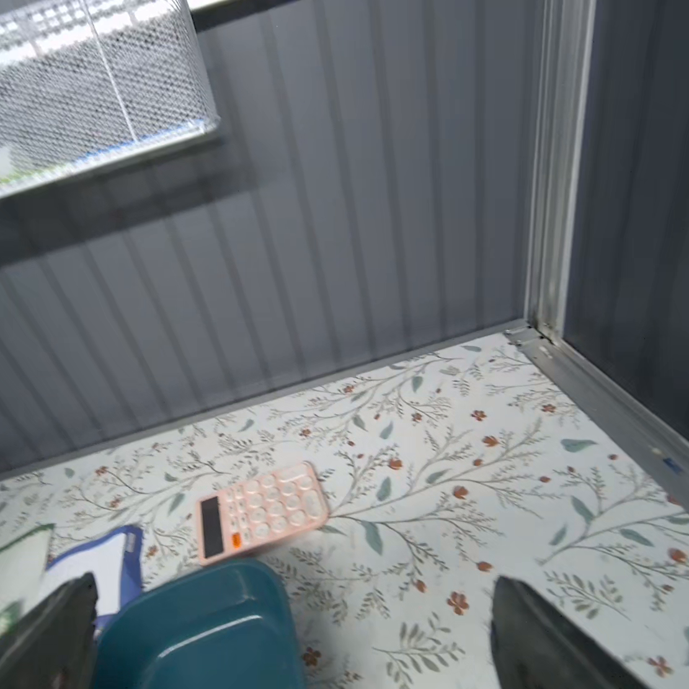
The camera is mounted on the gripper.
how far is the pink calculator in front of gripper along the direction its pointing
28.6 centimeters.
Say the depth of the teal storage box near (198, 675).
35.7 centimeters.
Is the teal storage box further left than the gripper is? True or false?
True.
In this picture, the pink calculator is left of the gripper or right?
Left.
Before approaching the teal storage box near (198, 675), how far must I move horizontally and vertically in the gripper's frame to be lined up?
Left 8.7 centimeters, then down 29.3 centimeters.
